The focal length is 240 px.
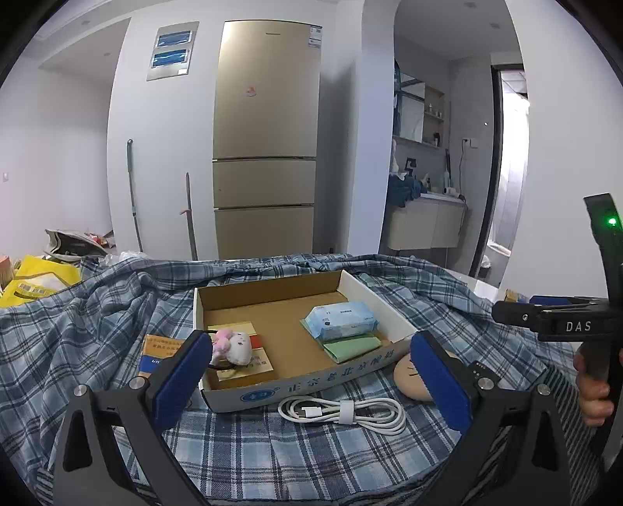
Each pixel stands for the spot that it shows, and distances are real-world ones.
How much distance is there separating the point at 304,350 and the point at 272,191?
40.39 inches

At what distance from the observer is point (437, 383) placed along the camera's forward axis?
0.245 ft

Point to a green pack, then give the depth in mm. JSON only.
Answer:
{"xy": [352, 346], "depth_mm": 276}

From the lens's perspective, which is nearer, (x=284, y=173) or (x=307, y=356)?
(x=307, y=356)

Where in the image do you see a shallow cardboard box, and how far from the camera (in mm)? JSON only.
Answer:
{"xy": [304, 385], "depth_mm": 205}

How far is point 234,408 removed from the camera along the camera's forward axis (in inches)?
7.21

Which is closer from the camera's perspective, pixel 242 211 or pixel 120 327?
pixel 120 327

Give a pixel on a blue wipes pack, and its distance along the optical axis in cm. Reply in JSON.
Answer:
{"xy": [341, 320], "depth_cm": 28.2}

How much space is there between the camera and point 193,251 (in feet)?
4.499

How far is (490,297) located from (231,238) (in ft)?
3.783

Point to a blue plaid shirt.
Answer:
(97,331)

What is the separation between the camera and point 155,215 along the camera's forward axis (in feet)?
4.795

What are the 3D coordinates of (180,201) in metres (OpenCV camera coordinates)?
(-0.934, -0.440, 1.482)

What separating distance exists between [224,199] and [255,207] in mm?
165

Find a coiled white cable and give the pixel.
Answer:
(343,413)

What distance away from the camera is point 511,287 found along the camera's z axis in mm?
470

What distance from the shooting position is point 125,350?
0.718ft

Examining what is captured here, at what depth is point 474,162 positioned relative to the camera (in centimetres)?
160.8

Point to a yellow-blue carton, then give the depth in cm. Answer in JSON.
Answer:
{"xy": [158, 352], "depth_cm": 21.2}

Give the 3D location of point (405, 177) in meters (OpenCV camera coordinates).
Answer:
(0.636, -0.578, 1.466)

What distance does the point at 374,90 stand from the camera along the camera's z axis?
1.125m

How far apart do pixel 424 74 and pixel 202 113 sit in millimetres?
1915

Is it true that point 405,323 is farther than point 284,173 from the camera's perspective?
No
